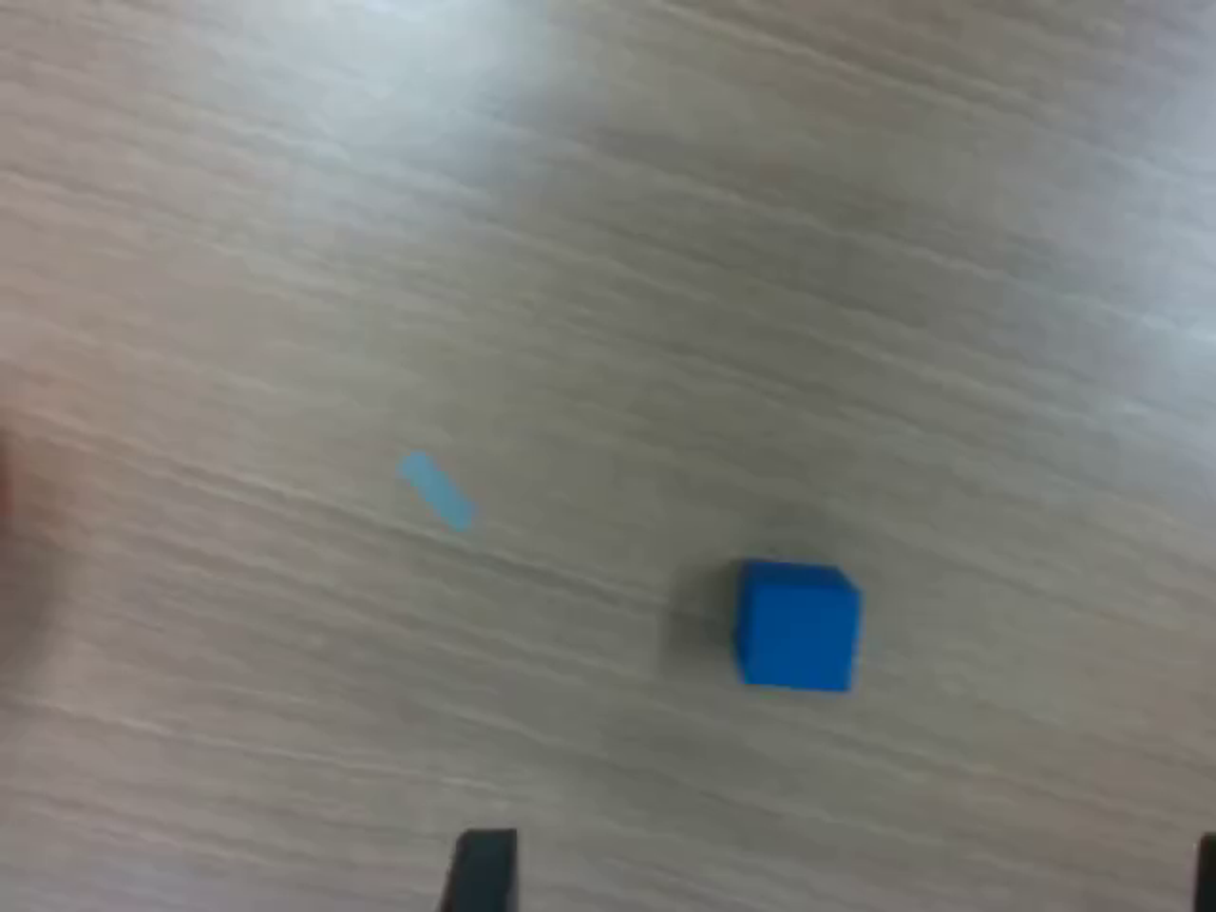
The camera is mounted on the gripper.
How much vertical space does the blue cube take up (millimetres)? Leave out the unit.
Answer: 26
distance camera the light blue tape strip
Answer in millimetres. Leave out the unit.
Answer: 298
